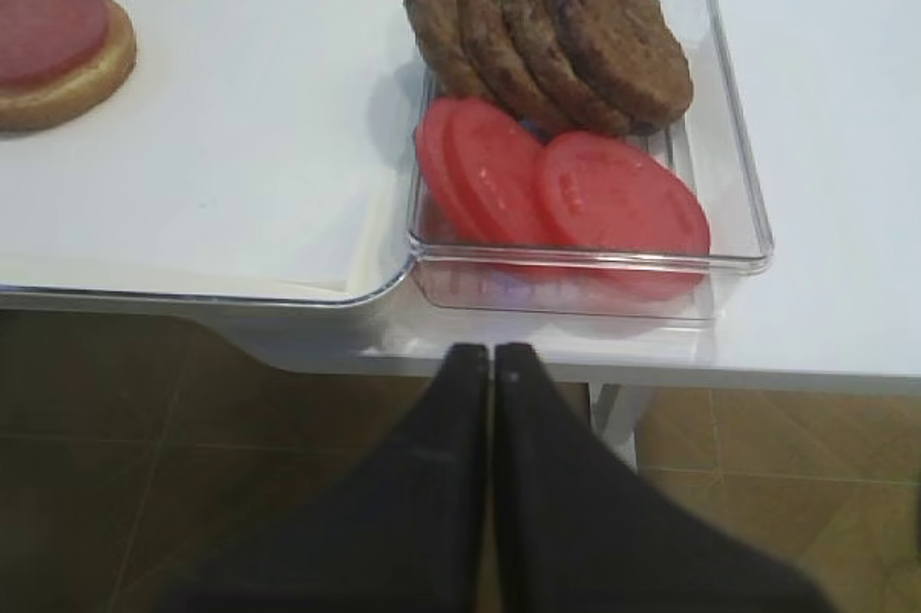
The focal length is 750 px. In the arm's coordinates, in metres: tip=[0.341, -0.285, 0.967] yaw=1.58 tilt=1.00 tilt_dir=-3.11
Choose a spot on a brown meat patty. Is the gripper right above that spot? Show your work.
Brown meat patty: pixel (621, 46)
Going straight down, the gripper lands at: (500, 589)
Offset right in the picture ≈ 0.055 m
Offset up in the picture ≈ 0.218 m
Picture right, in the arm's axes = (cos(yaw), sin(yaw)) = (cos(1.58), sin(1.58)) = (-0.009, 1.000)
Picture up, in the arm's axes = (-sin(yaw), cos(yaw)) = (-1.000, -0.009)
Move = offset right * picture right + offset up * picture up = 0.055 * (-0.009, 1.000) + 0.218 * (-1.000, -0.009) = (-0.218, 0.053) m
New position = tip + move = (0.341, -0.285) + (-0.218, 0.053) = (0.123, -0.232) m
Length of the move = sqrt((-0.218)^2 + 0.053^2) = 0.224 m
Lined up (within 0.02 m)? 0.224 >= 0.02, so no
